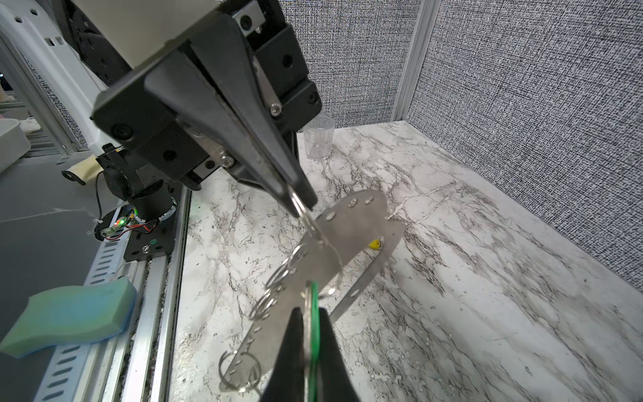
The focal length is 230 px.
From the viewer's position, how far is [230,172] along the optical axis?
4.98 inches

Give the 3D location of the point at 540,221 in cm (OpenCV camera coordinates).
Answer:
(48.0, 5.6, 47.1)

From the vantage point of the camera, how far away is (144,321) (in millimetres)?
306

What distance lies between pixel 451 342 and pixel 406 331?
59 mm

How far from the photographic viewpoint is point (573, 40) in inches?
16.72

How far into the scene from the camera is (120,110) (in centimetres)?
9.6

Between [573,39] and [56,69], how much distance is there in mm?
839

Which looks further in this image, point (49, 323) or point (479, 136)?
point (479, 136)

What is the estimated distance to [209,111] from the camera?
0.273 ft

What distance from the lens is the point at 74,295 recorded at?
291mm

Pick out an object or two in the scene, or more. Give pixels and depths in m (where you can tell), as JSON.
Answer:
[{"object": "keyring", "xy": [352, 230]}, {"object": "wire ring", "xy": [311, 222]}, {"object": "green key", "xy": [314, 314], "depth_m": 0.080}]

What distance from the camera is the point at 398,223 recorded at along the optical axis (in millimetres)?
444

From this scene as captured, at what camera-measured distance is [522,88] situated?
510 mm

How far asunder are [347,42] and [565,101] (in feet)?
1.733

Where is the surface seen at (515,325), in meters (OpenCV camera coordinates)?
(0.290, 0.176, 0.320)

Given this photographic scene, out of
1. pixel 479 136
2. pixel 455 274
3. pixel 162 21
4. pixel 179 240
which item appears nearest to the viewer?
pixel 162 21

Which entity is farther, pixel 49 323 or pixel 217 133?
pixel 49 323

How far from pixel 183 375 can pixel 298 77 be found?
32.9 centimetres
